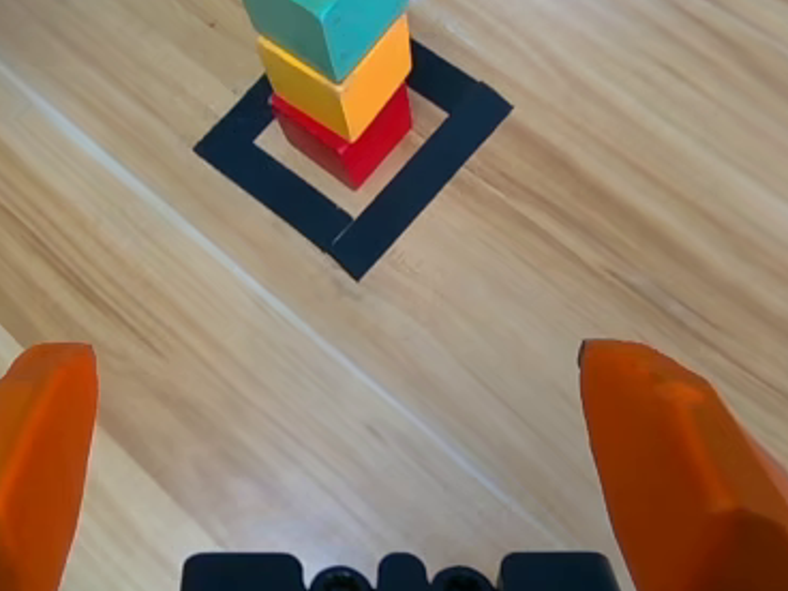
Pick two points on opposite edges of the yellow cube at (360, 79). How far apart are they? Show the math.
Physical span ≈ 5.1 cm
Edge pixels: (277, 93), (408, 72)
Span in the image = √((408 − 277)² + (93 − 72)²) = 133 px
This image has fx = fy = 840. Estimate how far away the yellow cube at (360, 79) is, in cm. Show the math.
Distance from the camera = focal length × physical span / span in the image = 840 × 5.1 / 133 = 32.2 cm
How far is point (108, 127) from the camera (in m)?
0.40
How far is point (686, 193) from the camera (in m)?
0.34
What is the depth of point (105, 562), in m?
0.35
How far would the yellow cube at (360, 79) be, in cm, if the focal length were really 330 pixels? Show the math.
Distance from the camera = focal length × physical span / span in the image = 330 × 5.1 / 133 = 12.7 cm
